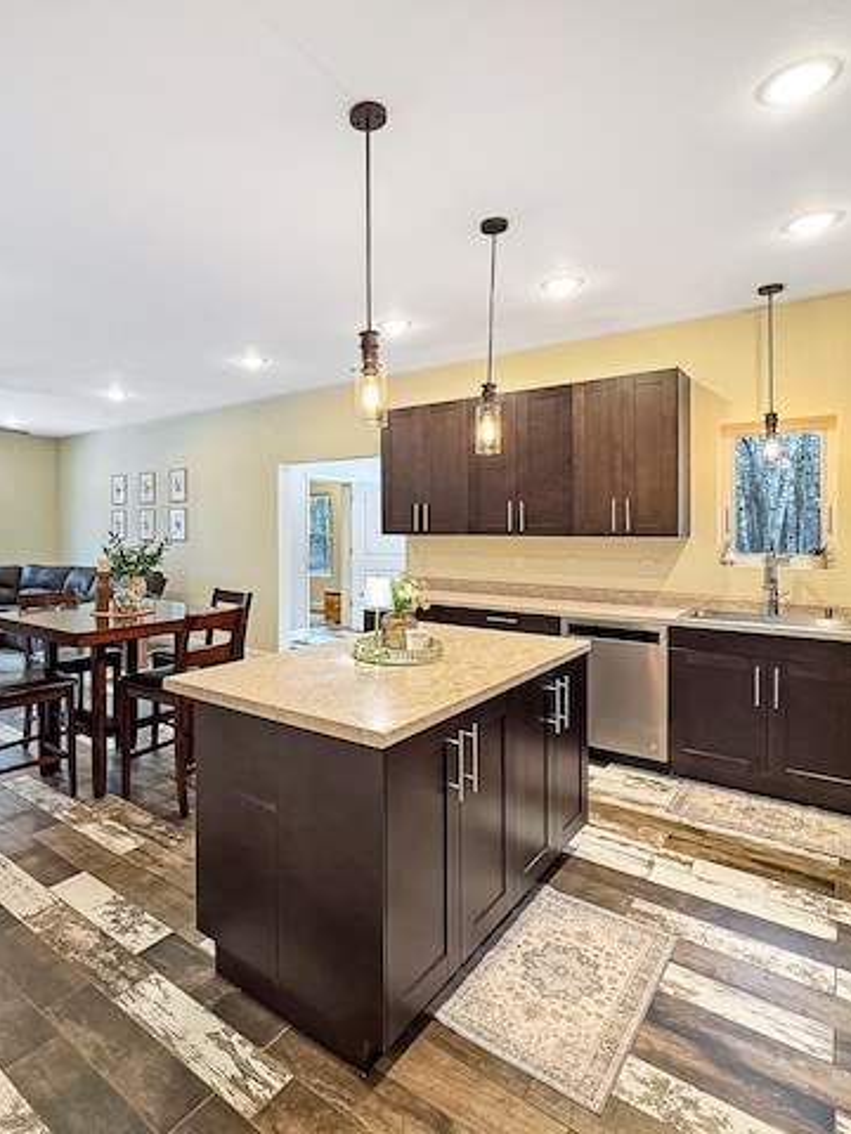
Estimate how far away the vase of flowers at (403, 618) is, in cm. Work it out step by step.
Edge pixels: (402, 575), (412, 650)
Physical size ≈ 29.0 cm
Size in the image = √((412 − 402)² + (650 − 575)²) = 76 px
Focal length ≈ 660 px
Depth = focal length × physical size ÷ size in the image = 660 × 29.0 ÷ 76 = 251.8 cm
